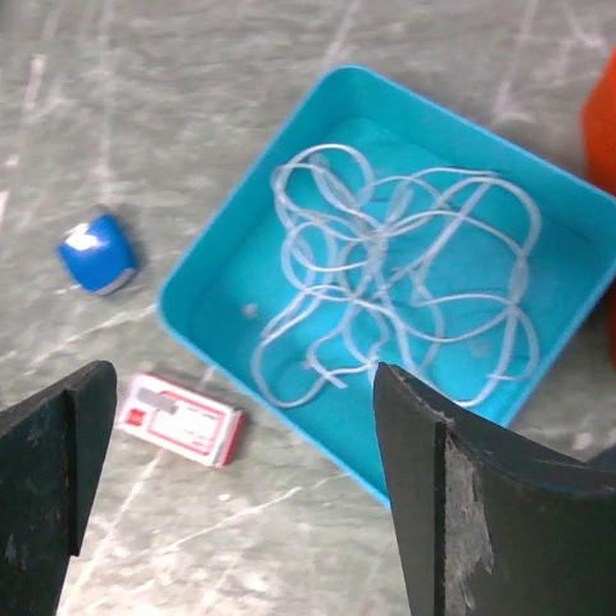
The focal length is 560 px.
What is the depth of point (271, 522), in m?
0.323
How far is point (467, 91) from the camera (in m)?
0.353
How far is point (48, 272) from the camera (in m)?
0.395
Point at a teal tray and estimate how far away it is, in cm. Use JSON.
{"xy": [231, 295], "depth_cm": 35.6}
